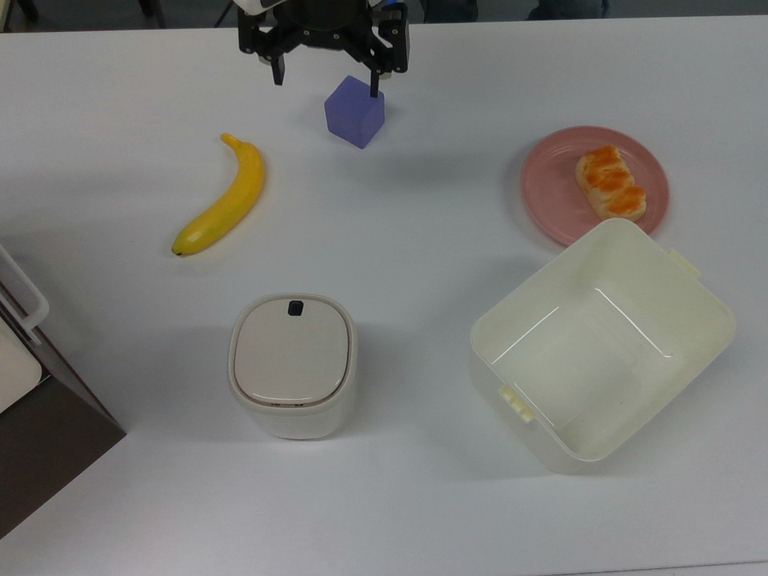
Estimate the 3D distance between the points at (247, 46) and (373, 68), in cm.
11.4
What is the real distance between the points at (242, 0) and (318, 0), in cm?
7.3
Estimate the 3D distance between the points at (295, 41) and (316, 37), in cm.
1.8
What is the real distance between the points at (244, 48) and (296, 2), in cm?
11.0
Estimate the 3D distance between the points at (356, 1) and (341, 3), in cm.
1.7
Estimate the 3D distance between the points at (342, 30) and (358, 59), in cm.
3.3
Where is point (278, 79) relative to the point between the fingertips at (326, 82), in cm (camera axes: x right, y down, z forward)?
-4.4, 0.1, -1.4
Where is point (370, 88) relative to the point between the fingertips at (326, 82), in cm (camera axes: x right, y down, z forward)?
4.4, 1.0, -1.7
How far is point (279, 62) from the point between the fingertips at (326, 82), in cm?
4.9
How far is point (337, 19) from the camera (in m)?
0.57
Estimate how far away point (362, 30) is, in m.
0.61
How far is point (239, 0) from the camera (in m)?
0.50
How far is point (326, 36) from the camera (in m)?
0.62
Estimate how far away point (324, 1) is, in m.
0.55
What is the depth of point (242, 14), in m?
0.60
